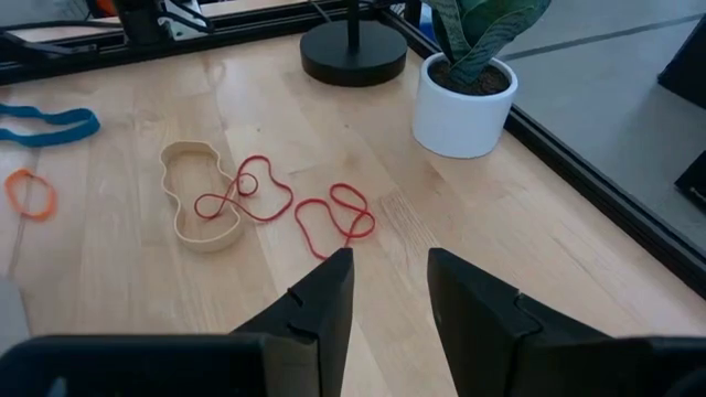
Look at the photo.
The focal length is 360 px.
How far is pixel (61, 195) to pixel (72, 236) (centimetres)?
Approx. 6.0 centimetres
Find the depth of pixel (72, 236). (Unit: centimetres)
Approx. 30.8 centimetres
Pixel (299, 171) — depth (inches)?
Approx. 14.4 inches
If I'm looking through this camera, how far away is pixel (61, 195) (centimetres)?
Approx. 34.0 centimetres
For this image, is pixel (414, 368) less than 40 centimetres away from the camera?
Yes
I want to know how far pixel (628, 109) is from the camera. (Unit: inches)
Approx. 74.9 inches
